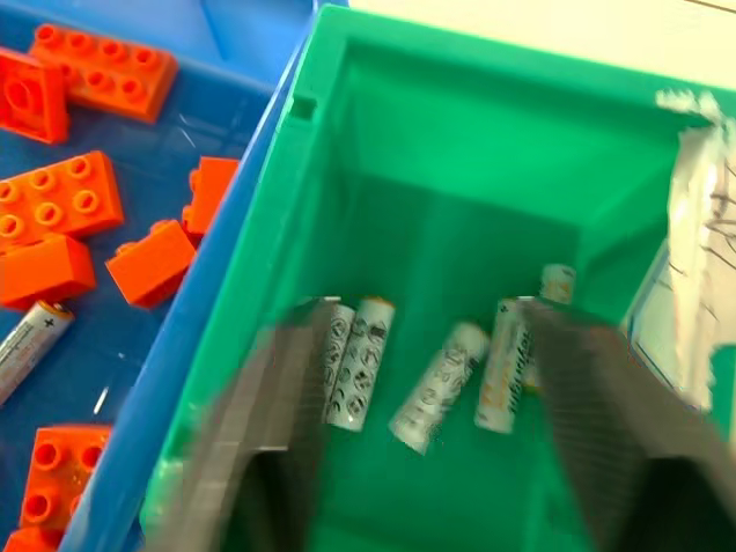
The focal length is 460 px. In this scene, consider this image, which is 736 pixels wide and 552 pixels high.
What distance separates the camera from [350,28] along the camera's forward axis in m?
0.123

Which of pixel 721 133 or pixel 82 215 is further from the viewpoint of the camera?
pixel 82 215

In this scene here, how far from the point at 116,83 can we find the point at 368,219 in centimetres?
12.9

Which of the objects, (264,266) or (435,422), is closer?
(264,266)

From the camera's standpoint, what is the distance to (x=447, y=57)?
4.74 inches

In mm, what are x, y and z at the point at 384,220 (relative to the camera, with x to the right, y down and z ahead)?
(7, -23, 190)

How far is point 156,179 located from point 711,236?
195mm

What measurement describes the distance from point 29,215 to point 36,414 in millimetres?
78

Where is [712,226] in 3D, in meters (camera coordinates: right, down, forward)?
(0.081, -0.012, 0.107)

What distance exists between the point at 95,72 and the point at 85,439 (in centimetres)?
15.3

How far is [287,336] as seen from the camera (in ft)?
0.247

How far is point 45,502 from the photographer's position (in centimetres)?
15.0

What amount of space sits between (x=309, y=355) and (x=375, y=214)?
4.94 inches

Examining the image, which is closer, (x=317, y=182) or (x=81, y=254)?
(x=317, y=182)

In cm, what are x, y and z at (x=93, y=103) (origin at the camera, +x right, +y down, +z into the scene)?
(-12.2, -7.7, 19.9)

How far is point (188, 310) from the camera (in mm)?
119

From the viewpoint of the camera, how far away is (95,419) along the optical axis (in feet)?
0.552

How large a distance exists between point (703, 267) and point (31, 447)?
0.725 feet

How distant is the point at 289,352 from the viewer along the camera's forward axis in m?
0.072

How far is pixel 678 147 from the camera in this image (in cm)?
12.5

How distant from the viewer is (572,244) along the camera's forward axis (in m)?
0.188
